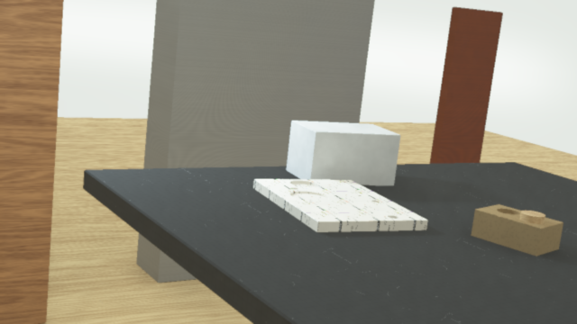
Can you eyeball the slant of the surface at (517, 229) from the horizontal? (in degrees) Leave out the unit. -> 90
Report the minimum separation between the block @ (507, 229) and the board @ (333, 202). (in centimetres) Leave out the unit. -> 5.7
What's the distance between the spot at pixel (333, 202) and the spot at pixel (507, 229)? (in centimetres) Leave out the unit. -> 22.4
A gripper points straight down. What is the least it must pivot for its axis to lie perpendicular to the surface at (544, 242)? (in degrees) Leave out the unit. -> 90
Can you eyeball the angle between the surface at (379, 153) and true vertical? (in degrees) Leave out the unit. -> 0
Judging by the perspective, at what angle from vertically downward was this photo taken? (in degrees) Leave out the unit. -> 79
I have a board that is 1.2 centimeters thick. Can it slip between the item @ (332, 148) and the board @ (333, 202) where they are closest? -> Yep
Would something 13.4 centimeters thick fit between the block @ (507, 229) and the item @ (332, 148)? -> Yep
